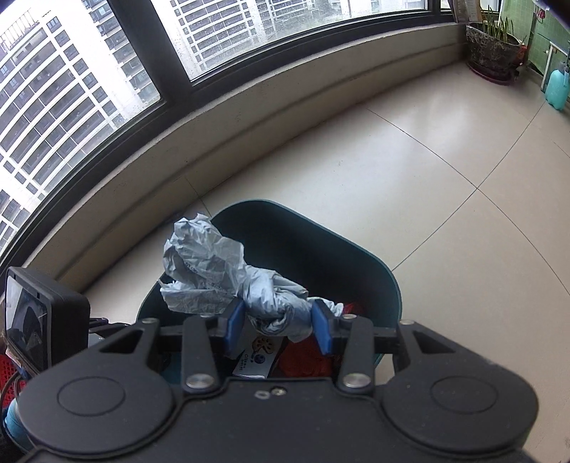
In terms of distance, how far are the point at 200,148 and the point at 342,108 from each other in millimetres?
481

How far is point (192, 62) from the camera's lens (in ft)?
1.821

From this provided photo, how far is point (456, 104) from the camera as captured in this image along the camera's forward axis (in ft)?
2.384

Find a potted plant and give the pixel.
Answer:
[493, 46]

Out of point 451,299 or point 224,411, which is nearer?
point 224,411

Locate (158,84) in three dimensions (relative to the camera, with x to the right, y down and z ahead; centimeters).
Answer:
(-29.5, -38.5, 50.8)

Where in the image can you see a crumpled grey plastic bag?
(213, 275)

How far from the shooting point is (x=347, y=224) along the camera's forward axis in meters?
0.627

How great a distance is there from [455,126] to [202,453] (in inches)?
38.67

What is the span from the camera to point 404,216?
1.967 ft

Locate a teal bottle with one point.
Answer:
[556,89]

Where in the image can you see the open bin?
(373, 271)

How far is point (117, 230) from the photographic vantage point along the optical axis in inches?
25.83

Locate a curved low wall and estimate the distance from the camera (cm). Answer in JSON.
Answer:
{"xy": [249, 116], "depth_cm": 66.7}

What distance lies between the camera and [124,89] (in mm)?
500

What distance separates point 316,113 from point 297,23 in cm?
31.0

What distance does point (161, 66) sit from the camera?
0.479 metres

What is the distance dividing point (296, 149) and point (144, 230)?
518 millimetres

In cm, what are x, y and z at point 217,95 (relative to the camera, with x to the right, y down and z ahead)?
(-16.7, -39.5, 61.4)

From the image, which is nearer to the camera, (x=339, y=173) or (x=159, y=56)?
(x=159, y=56)

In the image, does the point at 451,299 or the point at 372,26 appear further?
the point at 372,26

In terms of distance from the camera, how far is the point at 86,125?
1.622ft
